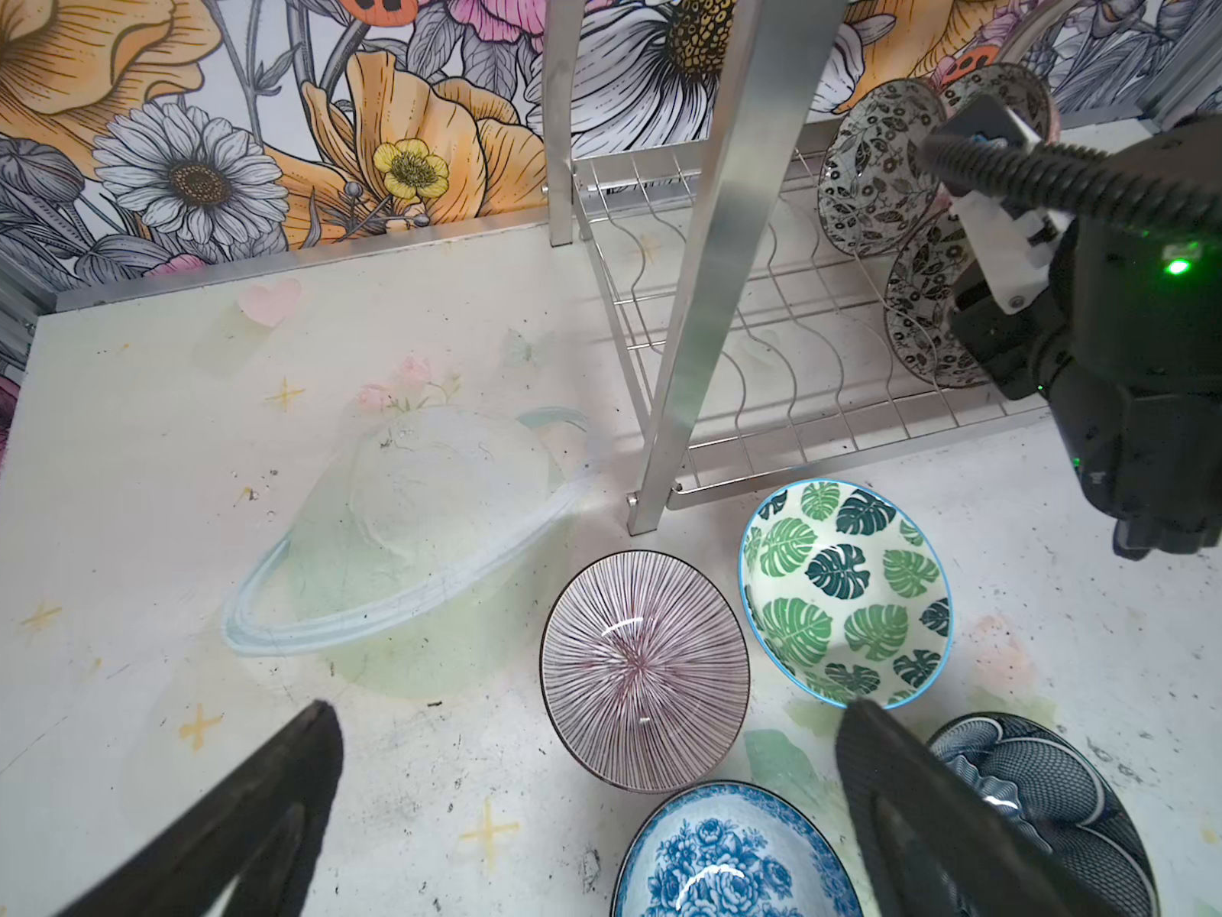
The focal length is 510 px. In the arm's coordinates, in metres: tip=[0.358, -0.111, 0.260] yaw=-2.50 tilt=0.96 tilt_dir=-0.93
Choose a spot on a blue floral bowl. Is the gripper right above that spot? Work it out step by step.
Blue floral bowl: pixel (728, 857)
Spot straight below the gripper: (587, 737)
Offset right in the picture ≈ 0.077 m
Offset up in the picture ≈ -0.055 m
Picture right, in the arm's axes = (cos(yaw), sin(yaw)) = (cos(-2.50), sin(-2.50)) = (-0.801, -0.598)
Picture up, in the arm's axes = (-sin(yaw), cos(yaw)) = (0.598, -0.801)
Move = offset right × picture right + offset up × picture up = 0.077 × (-0.801, -0.598) + (-0.055) × (0.598, -0.801) = (-0.095, -0.002) m
Target = tip + move = (0.358, -0.111) + (-0.095, -0.002) = (0.263, -0.113) m
Distance to move = √((-0.095)² + (-0.002)²) = 0.095 m
Lined up (within 0.02 m)? 0.095 ≥ 0.02, so no
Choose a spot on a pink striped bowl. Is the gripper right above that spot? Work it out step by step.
Pink striped bowl: pixel (638, 665)
Spot straight below the gripper: (587, 737)
Offset right in the picture ≈ 0.033 m
Offset up in the picture ≈ 0.037 m
Picture right, in the arm's axes = (cos(yaw), sin(yaw)) = (cos(-2.50), sin(-2.50)) = (-0.801, -0.598)
Picture up, in the arm's axes = (-sin(yaw), cos(yaw)) = (0.598, -0.801)
Move = offset right × picture right + offset up × picture up = 0.033 × (-0.801, -0.598) + 0.037 × (0.598, -0.801) = (-0.004, -0.049) m
Target = tip + move = (0.358, -0.111) + (-0.004, -0.049) = (0.354, -0.160) m
Distance to move = √((-0.004)² + (-0.049)²) = 0.049 m
Lined up (within 0.02 m)? 0.049 ≥ 0.02, so no
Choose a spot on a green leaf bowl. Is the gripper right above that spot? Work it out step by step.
Green leaf bowl: pixel (844, 591)
Spot straight below the gripper: (587, 737)
Offset right in the picture ≈ 0.171 m
Offset up in the picture ≈ 0.079 m
Picture right, in the arm's axes = (cos(yaw), sin(yaw)) = (cos(-2.50), sin(-2.50)) = (-0.801, -0.598)
Picture up, in the arm's axes = (-sin(yaw), cos(yaw)) = (0.598, -0.801)
Move = offset right × picture right + offset up × picture up = 0.171 × (-0.801, -0.598) + 0.079 × (0.598, -0.801) = (-0.090, -0.166) m
Target = tip + move = (0.358, -0.111) + (-0.090, -0.166) = (0.268, -0.277) m
Distance to move = √((-0.090)² + (-0.166)²) = 0.189 m
Lined up (within 0.02 m)? 0.189 ≥ 0.02, so no
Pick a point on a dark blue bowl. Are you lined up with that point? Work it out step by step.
Dark blue bowl: pixel (1029, 785)
Spot straight below the gripper: (587, 737)
Offset right in the picture ≈ 0.236 m
Offset up in the picture ≈ -0.024 m
Picture right, in the arm's axes = (cos(yaw), sin(yaw)) = (cos(-2.50), sin(-2.50)) = (-0.801, -0.598)
Picture up, in the arm's axes = (-sin(yaw), cos(yaw)) = (0.598, -0.801)
Move = offset right × picture right + offset up × picture up = 0.236 × (-0.801, -0.598) + (-0.024) × (0.598, -0.801) = (-0.203, -0.122) m
Target = tip + move = (0.358, -0.111) + (-0.203, -0.122) = (0.155, -0.233) m
Distance to move = √((-0.203)² + (-0.122)²) = 0.237 m
Lined up (within 0.02 m)? 0.237 ≥ 0.02, so no
